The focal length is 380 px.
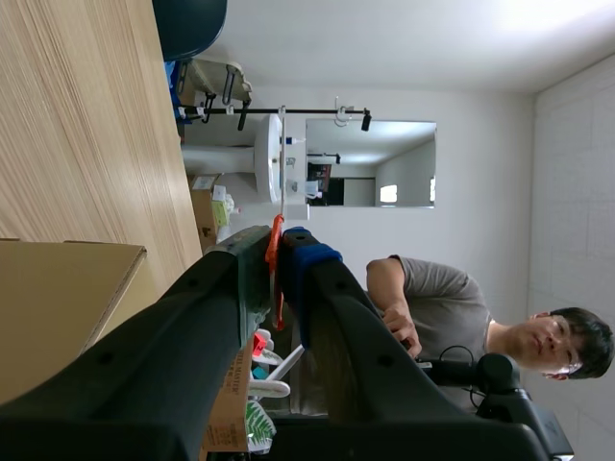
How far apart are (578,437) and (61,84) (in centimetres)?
284.9

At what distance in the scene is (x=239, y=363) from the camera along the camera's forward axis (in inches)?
27.11

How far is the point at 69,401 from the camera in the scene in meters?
0.051

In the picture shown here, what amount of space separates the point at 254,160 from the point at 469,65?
1328 millimetres

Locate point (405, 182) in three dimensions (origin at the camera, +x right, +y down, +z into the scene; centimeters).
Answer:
(66.1, -32.3, 268.0)

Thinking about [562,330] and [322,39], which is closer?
[562,330]

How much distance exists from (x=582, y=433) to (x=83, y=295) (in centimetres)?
279.0

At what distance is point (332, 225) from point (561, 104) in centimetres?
158.6

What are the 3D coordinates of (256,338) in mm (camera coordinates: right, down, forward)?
(-112, 217, 740)

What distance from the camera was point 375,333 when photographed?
7.1 centimetres

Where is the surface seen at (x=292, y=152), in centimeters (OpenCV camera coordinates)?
(-13.5, -50.0, 247.5)

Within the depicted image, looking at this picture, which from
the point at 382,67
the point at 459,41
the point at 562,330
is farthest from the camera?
the point at 382,67

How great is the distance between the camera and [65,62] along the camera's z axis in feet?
0.889

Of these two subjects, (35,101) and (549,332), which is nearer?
(35,101)

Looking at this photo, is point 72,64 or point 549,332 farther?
point 549,332

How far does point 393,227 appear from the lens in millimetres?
2558

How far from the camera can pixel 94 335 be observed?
13.7cm

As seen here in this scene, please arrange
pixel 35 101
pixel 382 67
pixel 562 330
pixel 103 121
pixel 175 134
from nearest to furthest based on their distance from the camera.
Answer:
1. pixel 35 101
2. pixel 103 121
3. pixel 175 134
4. pixel 562 330
5. pixel 382 67

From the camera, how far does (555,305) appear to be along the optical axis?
229.7cm

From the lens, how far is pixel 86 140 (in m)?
0.299

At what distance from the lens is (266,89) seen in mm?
2459

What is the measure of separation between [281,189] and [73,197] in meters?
2.149

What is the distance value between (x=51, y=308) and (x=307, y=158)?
8.196ft
